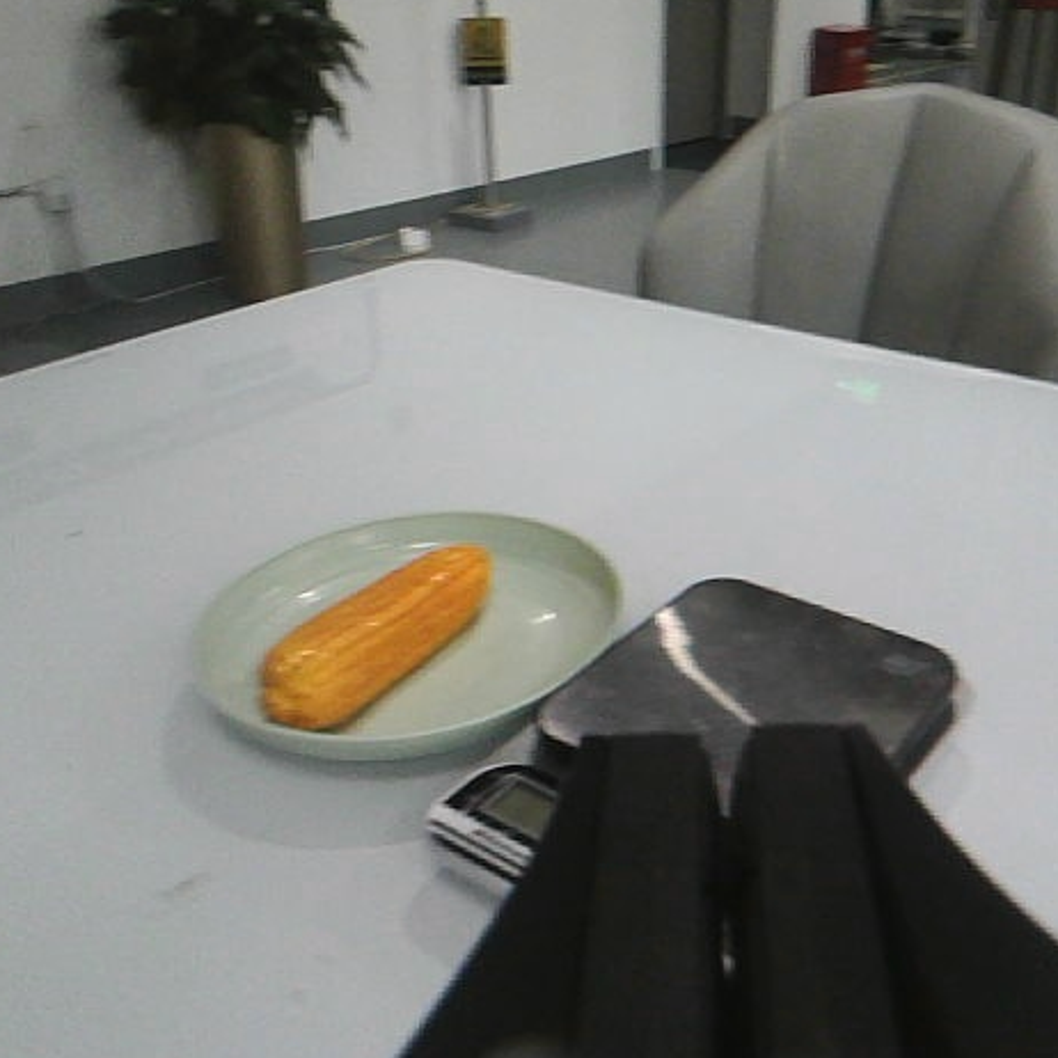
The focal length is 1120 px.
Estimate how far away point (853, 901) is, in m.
0.086
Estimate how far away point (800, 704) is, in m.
0.456
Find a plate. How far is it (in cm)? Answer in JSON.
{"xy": [546, 624], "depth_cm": 56.4}
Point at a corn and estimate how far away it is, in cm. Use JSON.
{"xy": [372, 637], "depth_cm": 49.4}
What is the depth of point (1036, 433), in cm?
80.2
